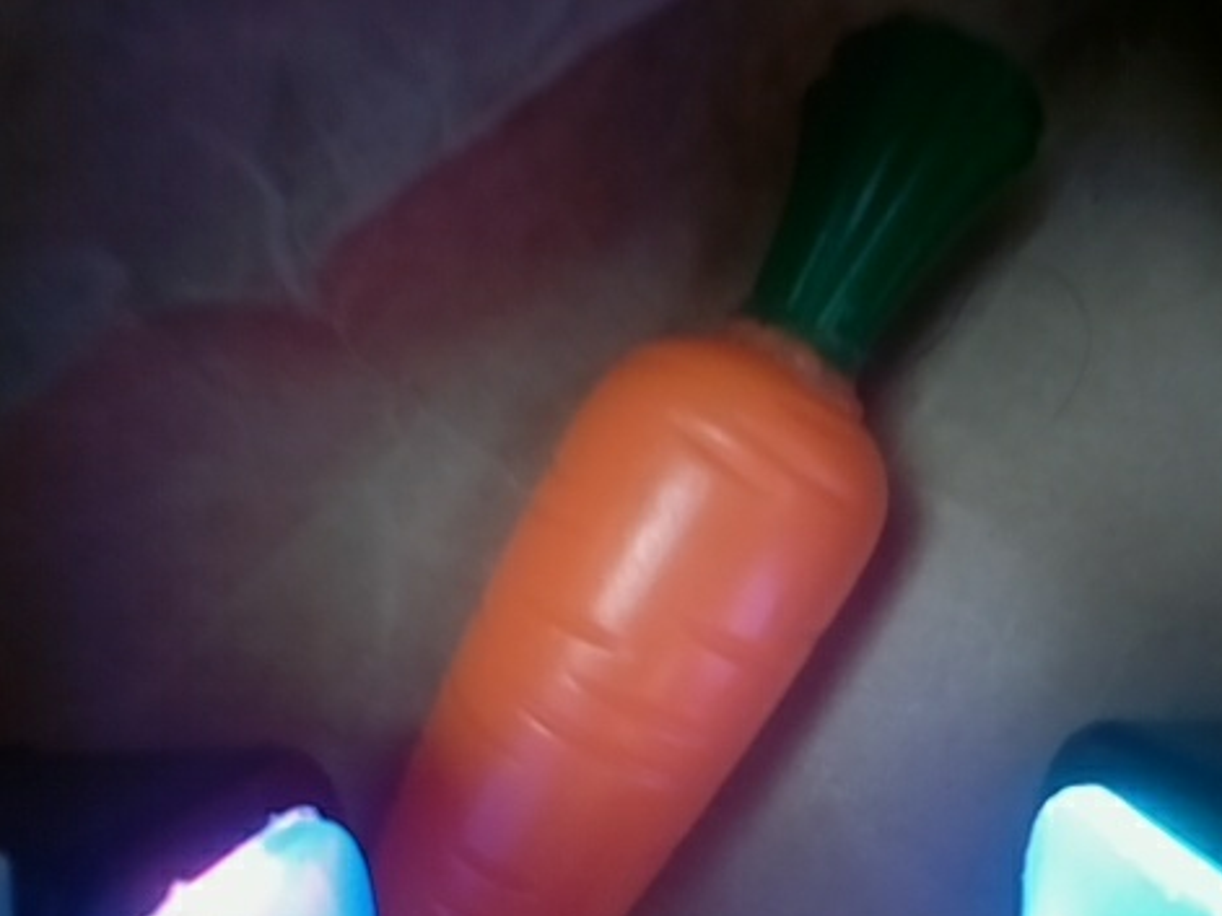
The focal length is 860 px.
Input: To start with the leftmost of the two items in the image, which should the arm pick up, the green stem cap at (922,118) or the glossy orange toy carrot? Format: JSON
Output: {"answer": "the glossy orange toy carrot"}
Input: Which way in the image would the glossy orange toy carrot need to slide to cover the green stem cap at (922,118), left or right? Format: JSON
Output: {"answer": "right"}
Input: If pixel rows were numbered from the bottom of the photo upward, which of the green stem cap at (922,118) or the glossy orange toy carrot would sit on a lower-numbered row? Format: JSON
Output: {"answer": "the glossy orange toy carrot"}
